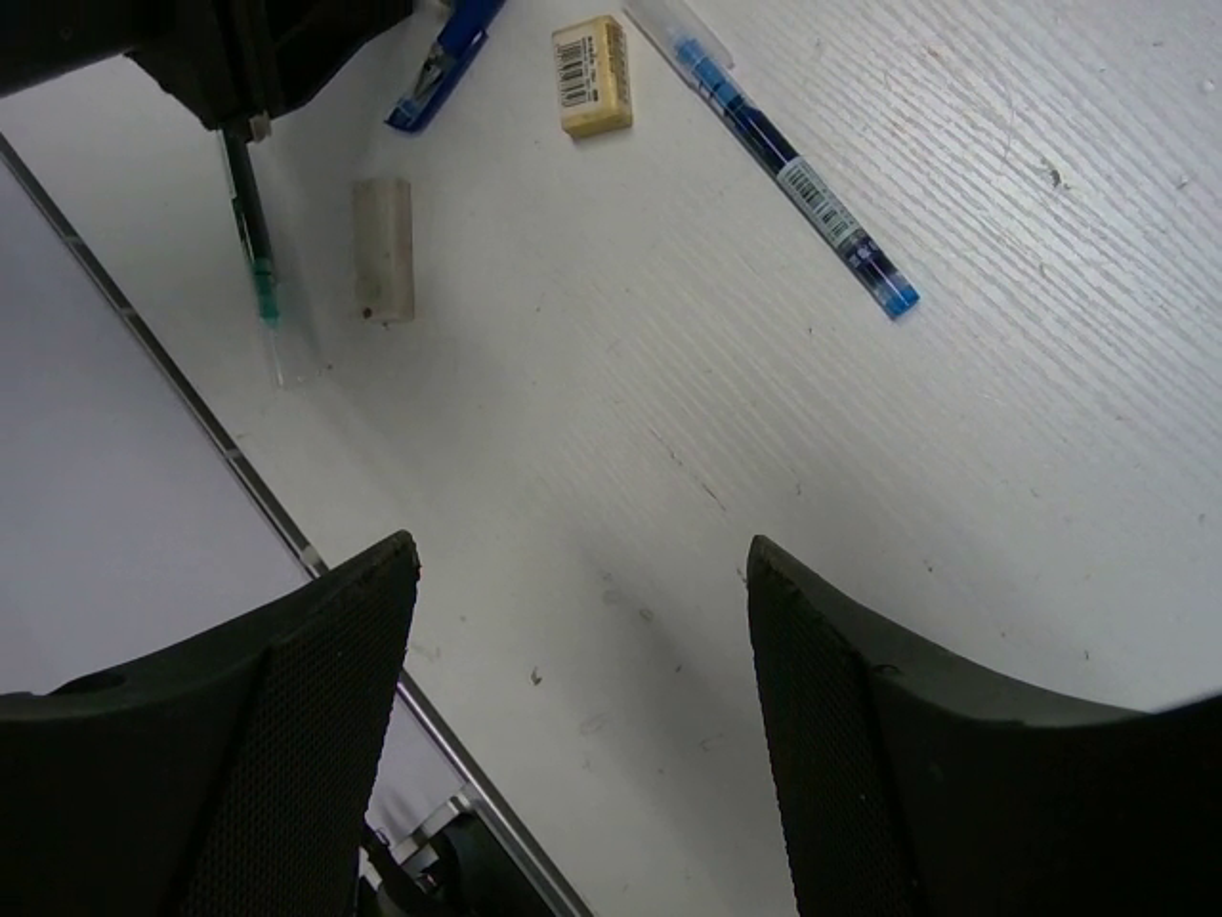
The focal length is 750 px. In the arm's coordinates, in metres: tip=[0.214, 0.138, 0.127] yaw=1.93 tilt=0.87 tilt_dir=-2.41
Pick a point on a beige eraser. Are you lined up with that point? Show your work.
Beige eraser: at (587, 48)
Going straight down, the gripper lands at: (726, 490)
Gap right in the picture ~ -0.045 m
Gap up in the picture ~ 0.146 m
Picture right, in the arm's axes = (cos(yaw), sin(yaw)) = (cos(1.93), sin(1.93)) = (-0.352, 0.936)
Picture up, in the arm's axes = (-sin(yaw), cos(yaw)) = (-0.936, -0.352)
Move = gap right * picture right + gap up * picture up = -0.045 * (-0.352, 0.936) + 0.146 * (-0.936, -0.352) = (-0.121, -0.094) m
New position = tip + move = (0.214, 0.138) + (-0.121, -0.094) = (0.093, 0.044) m
Distance to move = sqrt((-0.121)**2 + (-0.094)**2) = 0.153 m
Lined up (within 0.02 m)? 0.153 >= 0.02, so no
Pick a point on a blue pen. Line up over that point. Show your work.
Blue pen: at (875, 268)
Going straight down, the gripper lands at: (726, 490)
Gap right in the picture ~ 0.047 m
Gap up in the picture ~ 0.070 m
Picture right, in the arm's axes = (cos(yaw), sin(yaw)) = (cos(1.93), sin(1.93)) = (-0.352, 0.936)
Picture up, in the arm's axes = (-sin(yaw), cos(yaw)) = (-0.936, -0.352)
Move = gap right * picture right + gap up * picture up = 0.047 * (-0.352, 0.936) + 0.070 * (-0.936, -0.352) = (-0.082, 0.019) m
New position = tip + move = (0.214, 0.138) + (-0.082, 0.019) = (0.132, 0.157) m
Distance to move = sqrt((-0.082)**2 + 0.019**2) = 0.084 m
Lined up already (within 0.02 m)? 0.084 >= 0.02, so no
